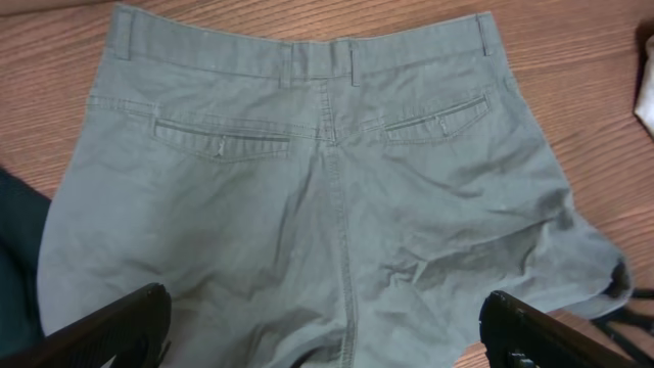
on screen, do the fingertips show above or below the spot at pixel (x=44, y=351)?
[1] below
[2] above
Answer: 2
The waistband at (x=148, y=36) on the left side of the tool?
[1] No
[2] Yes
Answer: 2
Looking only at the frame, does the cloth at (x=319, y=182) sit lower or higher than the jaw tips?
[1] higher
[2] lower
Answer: 1
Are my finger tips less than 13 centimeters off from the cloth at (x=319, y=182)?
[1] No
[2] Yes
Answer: 1
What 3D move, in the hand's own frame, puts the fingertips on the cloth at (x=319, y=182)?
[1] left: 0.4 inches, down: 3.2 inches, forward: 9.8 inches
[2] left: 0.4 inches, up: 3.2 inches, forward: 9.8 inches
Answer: 1
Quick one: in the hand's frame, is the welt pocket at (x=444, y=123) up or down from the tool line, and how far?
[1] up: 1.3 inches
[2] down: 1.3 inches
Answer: 2
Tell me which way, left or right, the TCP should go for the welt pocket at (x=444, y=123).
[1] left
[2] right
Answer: 2
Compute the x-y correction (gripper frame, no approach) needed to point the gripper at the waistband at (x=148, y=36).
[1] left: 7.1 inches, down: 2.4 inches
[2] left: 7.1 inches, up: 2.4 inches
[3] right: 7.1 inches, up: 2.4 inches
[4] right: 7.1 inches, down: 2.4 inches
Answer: 2
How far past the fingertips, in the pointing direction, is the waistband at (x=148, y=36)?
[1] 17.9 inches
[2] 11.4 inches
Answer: 2
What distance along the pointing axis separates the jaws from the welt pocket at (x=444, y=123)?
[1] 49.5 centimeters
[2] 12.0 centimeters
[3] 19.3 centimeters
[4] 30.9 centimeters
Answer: 4
